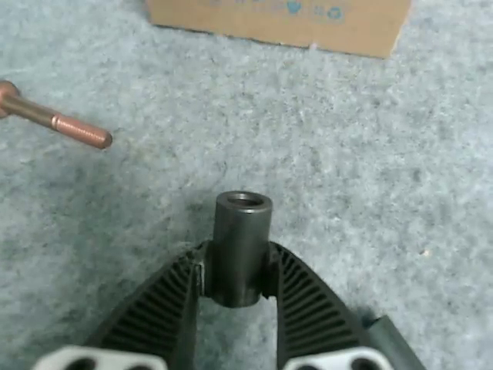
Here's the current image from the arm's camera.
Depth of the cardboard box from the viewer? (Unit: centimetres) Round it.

21

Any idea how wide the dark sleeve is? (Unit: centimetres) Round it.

2

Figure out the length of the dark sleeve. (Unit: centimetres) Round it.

4

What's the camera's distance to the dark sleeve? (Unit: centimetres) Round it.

11

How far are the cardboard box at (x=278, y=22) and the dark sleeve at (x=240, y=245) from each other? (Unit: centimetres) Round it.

15

